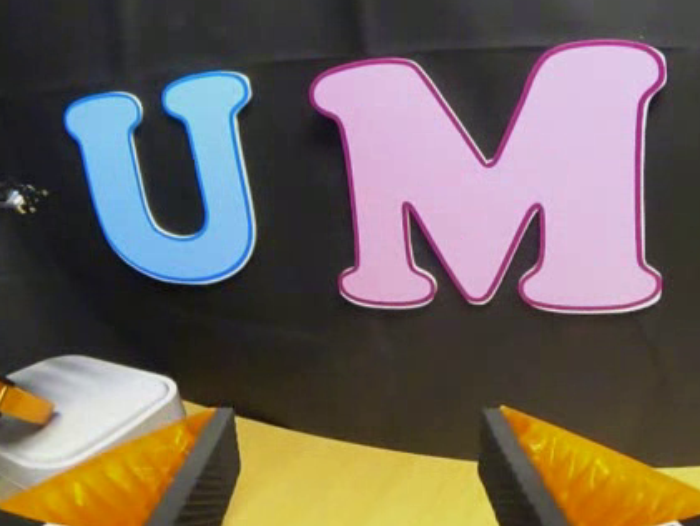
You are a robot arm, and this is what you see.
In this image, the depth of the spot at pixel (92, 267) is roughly 31.8 inches.
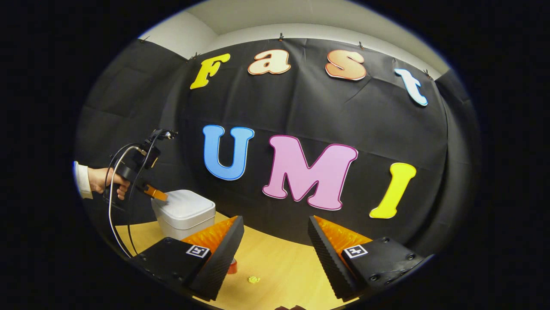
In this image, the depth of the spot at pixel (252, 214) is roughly 25.9 inches.
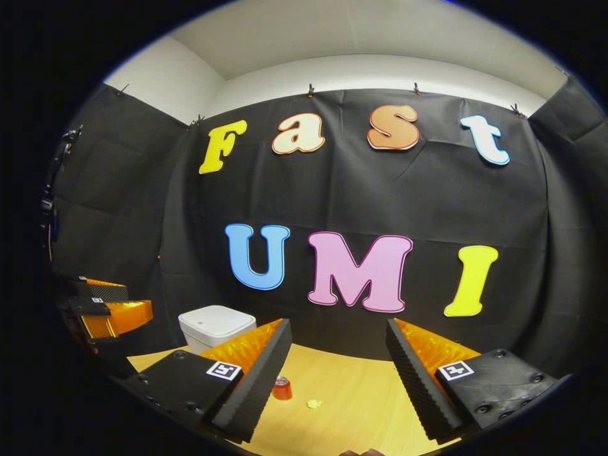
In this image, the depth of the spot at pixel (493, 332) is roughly 15.6 inches.
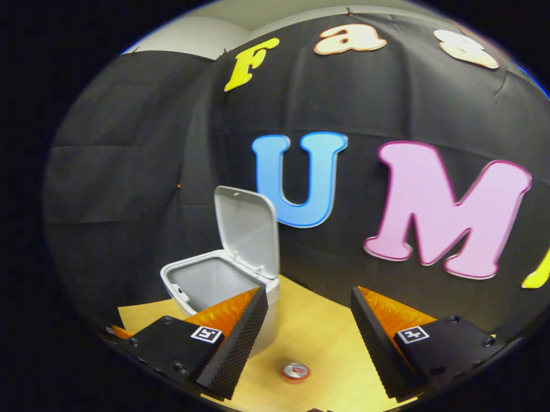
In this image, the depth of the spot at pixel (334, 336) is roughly 15.0 inches.
